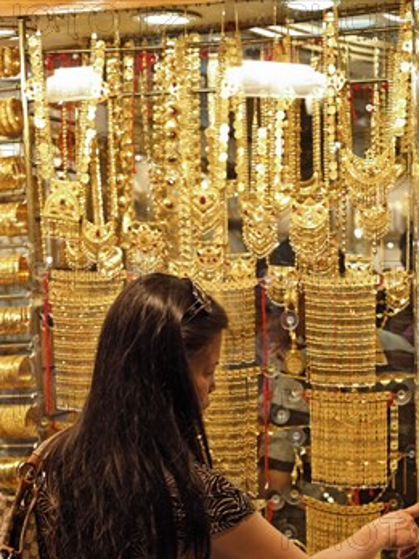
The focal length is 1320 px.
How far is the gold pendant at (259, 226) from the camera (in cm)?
336.3
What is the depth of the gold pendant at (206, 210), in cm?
338.5
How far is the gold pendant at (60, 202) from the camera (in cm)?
344.7
